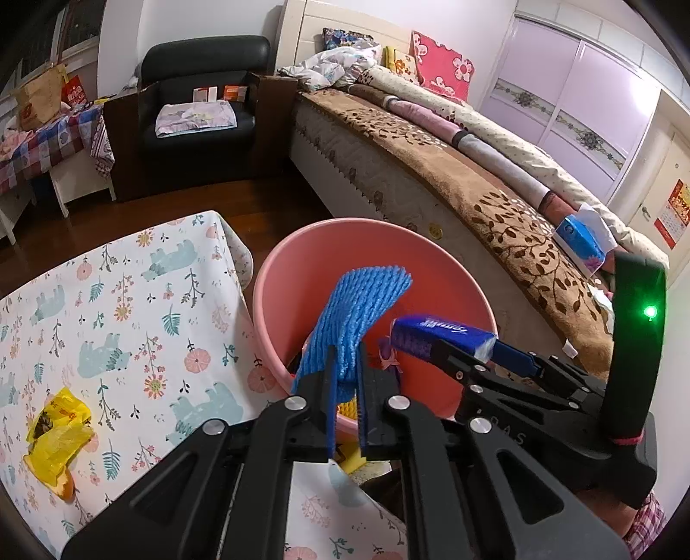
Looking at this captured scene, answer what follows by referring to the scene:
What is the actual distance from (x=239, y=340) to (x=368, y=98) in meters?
1.18

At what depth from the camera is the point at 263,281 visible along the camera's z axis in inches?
7.76

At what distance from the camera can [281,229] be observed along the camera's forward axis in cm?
103.3

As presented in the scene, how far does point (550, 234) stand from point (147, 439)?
0.74 m

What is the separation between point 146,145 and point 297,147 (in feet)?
2.35

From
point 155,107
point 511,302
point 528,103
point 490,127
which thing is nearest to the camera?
point 511,302

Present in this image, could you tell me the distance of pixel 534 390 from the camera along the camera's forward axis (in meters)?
0.10

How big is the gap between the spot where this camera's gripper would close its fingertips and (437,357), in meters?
0.07

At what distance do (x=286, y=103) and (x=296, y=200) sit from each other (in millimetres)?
480

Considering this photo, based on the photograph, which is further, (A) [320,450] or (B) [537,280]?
(B) [537,280]

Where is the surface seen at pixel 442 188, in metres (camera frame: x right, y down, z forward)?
(0.209, -0.208, 0.521)

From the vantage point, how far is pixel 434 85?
162.0 cm

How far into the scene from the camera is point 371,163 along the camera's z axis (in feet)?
2.33

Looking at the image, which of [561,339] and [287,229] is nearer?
[561,339]

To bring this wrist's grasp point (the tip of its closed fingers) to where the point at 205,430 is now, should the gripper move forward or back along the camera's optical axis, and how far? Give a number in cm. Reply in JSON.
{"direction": "back", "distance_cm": 7.2}

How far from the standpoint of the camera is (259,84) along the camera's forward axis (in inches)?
33.74

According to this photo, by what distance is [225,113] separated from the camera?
92.2 cm

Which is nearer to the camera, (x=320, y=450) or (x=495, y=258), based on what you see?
(x=320, y=450)

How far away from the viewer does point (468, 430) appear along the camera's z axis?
0.199 feet

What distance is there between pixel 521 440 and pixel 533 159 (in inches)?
31.51

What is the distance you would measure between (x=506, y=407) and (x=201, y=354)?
0.21 m

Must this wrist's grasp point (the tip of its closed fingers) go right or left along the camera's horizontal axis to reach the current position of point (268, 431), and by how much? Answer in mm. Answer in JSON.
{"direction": "left", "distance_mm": 20}

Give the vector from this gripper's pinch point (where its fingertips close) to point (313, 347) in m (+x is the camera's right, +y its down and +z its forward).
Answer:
(-0.016, -0.003, 0.001)

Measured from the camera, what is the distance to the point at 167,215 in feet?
3.08

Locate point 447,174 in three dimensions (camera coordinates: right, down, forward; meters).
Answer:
(0.233, -0.252, 0.541)

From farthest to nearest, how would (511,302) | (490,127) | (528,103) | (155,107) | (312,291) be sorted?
(528,103) > (155,107) > (490,127) > (511,302) > (312,291)

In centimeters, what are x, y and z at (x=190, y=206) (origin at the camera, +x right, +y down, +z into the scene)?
(-69.1, -34.6, 100.4)
